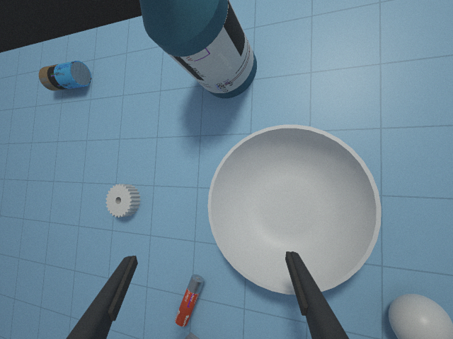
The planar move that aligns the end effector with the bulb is 0.139 m to the right and 0.049 m down.
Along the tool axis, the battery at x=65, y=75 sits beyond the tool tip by 0.235 m.
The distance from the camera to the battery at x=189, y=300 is 0.247 m.
